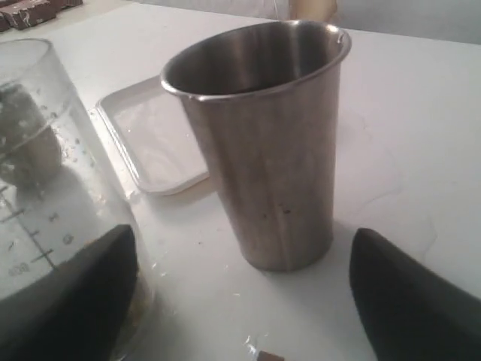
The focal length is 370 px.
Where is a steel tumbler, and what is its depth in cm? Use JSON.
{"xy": [263, 150], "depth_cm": 14.9}
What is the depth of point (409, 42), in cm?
44.4
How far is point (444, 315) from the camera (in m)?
0.072
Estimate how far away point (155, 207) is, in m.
0.290
